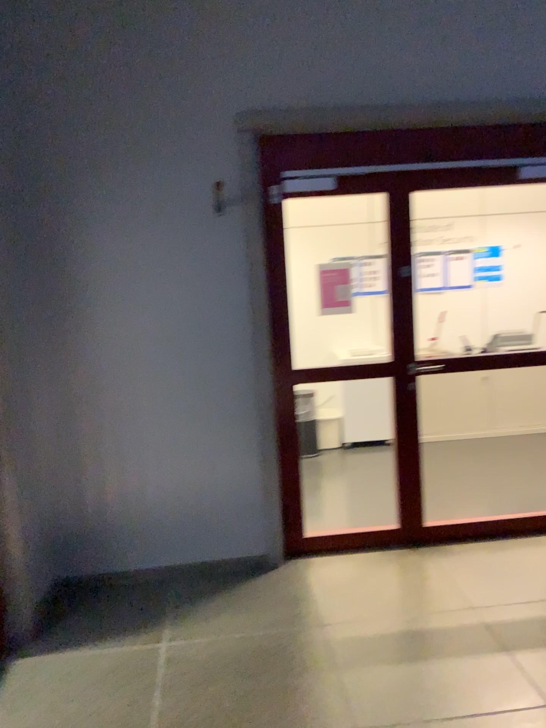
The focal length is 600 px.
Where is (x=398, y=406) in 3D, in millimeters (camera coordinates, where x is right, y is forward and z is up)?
(735, 3508, -295)

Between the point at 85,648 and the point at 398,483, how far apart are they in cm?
190

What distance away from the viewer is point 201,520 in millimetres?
3377

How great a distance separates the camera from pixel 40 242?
3127mm

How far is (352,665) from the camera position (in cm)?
249

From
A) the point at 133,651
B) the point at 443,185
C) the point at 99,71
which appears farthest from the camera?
the point at 443,185

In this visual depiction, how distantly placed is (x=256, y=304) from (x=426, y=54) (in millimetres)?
1613

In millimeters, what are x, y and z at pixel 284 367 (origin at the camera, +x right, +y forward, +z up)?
(71, 3402, -61)

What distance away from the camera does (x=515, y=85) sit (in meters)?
3.27

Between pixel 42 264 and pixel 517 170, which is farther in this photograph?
pixel 517 170

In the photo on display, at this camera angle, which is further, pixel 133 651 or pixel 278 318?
pixel 278 318

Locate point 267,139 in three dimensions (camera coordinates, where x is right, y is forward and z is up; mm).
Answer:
(-24, 3271, 1175)

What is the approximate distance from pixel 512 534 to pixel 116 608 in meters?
2.29

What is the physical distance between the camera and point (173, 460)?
131 inches

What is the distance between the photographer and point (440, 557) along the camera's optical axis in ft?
11.2

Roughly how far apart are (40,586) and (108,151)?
2276 mm

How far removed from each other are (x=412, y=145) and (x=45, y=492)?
9.08ft

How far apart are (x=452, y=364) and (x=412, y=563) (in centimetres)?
114

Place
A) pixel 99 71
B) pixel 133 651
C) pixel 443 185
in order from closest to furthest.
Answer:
pixel 133 651 < pixel 99 71 < pixel 443 185

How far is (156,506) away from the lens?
334cm

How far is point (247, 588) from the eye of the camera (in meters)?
3.19

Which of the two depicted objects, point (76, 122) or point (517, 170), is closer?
point (76, 122)

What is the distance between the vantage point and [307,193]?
10.8 feet
